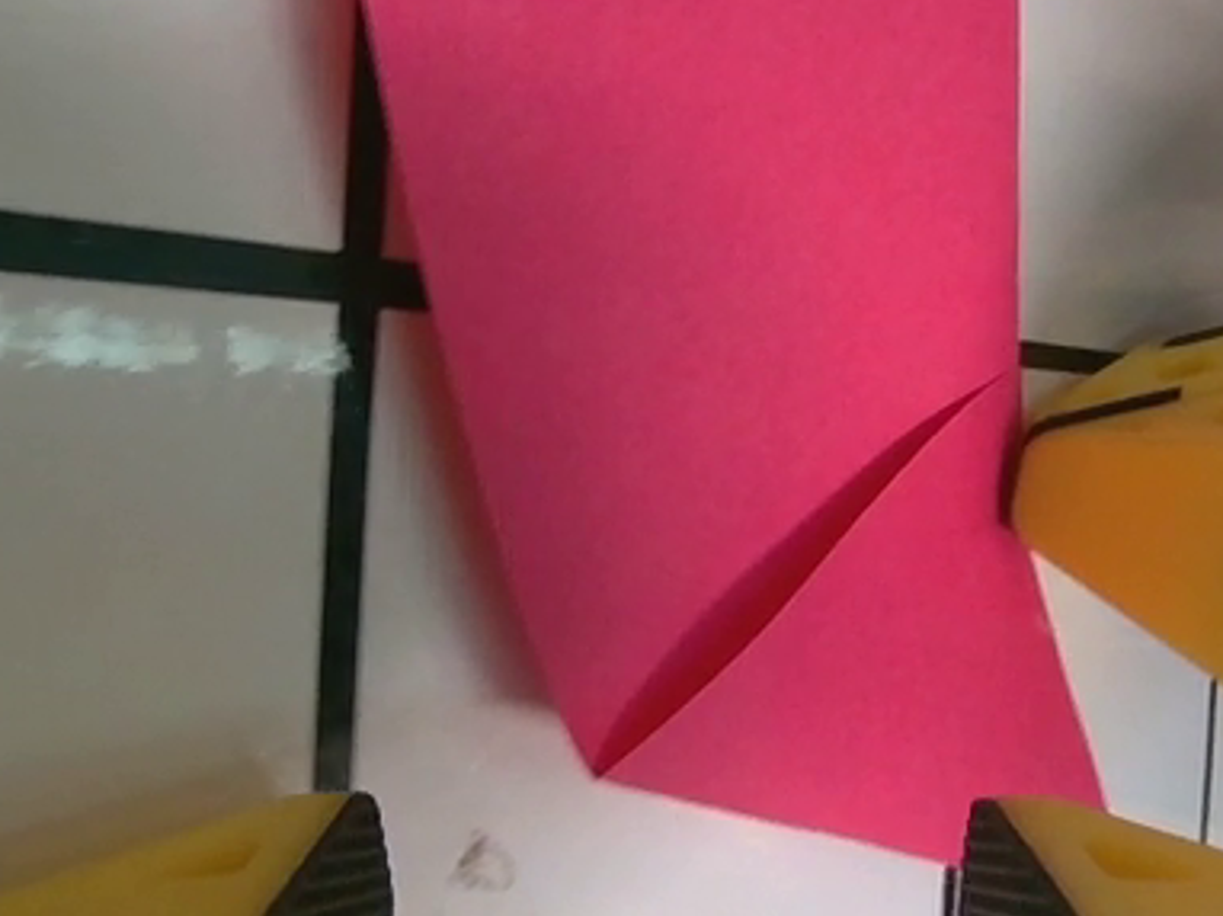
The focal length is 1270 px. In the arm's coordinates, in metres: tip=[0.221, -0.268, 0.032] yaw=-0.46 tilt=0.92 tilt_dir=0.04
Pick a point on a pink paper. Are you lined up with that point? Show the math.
Pink paper: at (696, 193)
Spot straight below the gripper: (463, 775)
Offset right in the picture ~ 0.026 m
Offset up in the picture ~ 0.052 m
Picture right, in the arm's axes = (cos(yaw), sin(yaw)) = (cos(-0.46), sin(-0.46)) = (0.896, -0.444)
Picture up, in the arm's axes = (-sin(yaw), cos(yaw)) = (0.444, 0.896)
Move = offset right * picture right + offset up * picture up = 0.026 * (0.896, -0.444) + 0.052 * (0.444, 0.896) = (0.046, 0.035) m
Target = tip + move = (0.221, -0.268) + (0.046, 0.035) = (0.267, -0.233) m
Distance to move = sqrt(0.046**2 + 0.035**2) = 0.058 m
Lined up (within 0.02 m)? 0.058 >= 0.02, so no
